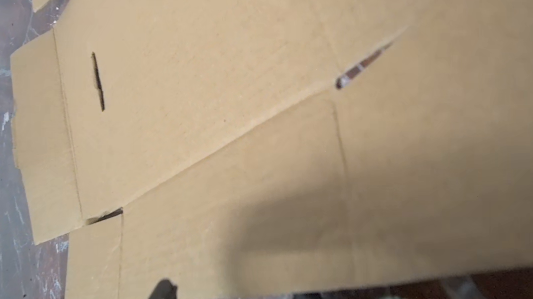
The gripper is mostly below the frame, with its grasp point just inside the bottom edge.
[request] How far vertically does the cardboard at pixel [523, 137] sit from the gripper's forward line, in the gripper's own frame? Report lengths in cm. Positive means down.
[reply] -5.5
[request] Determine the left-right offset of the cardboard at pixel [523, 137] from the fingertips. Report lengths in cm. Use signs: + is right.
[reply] 5.4
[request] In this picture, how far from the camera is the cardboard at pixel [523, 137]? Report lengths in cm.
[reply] 6.3
